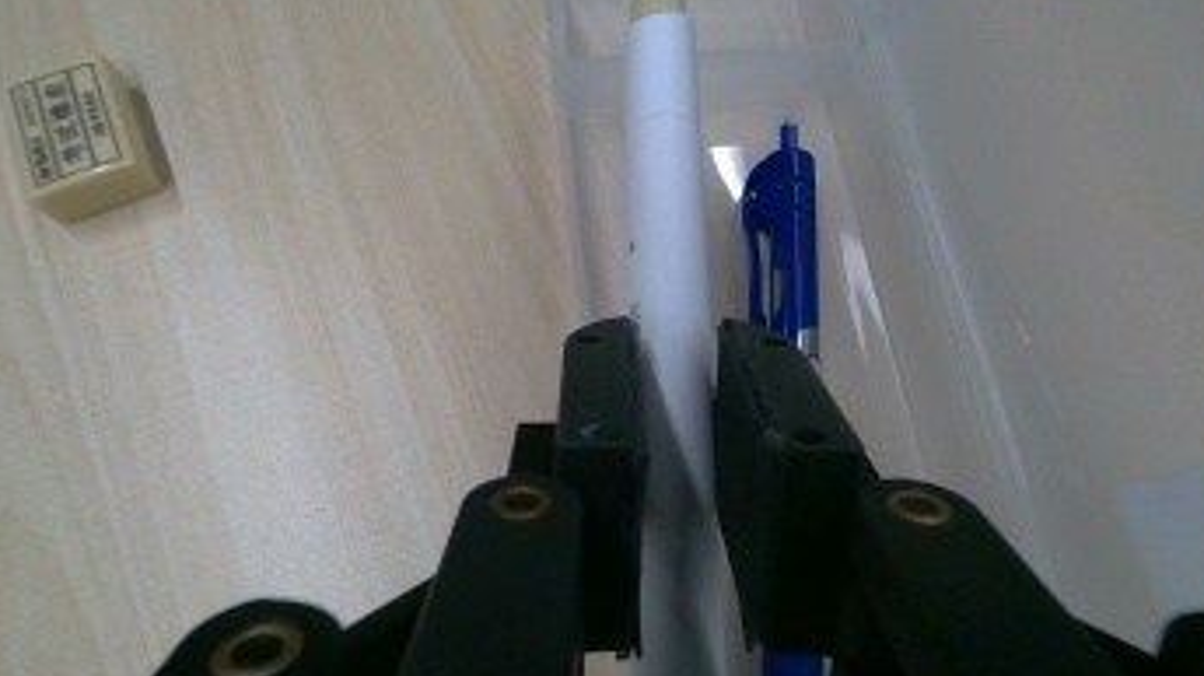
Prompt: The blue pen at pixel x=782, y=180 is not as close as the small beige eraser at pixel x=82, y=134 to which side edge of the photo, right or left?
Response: left

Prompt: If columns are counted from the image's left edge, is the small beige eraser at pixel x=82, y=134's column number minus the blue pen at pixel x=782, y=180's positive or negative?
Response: negative

